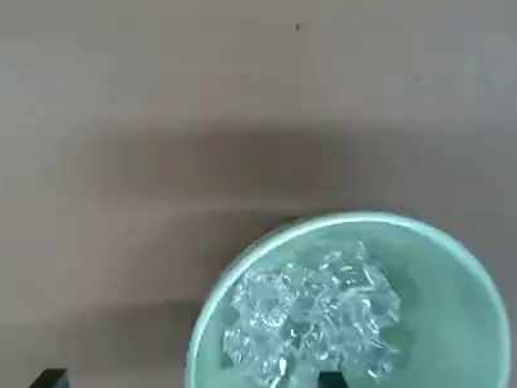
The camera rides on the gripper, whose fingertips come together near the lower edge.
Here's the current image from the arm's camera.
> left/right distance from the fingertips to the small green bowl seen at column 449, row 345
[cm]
Should be 10.2 centimeters to the right.
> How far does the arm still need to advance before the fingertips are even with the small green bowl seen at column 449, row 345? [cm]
4.8 centimeters ahead.
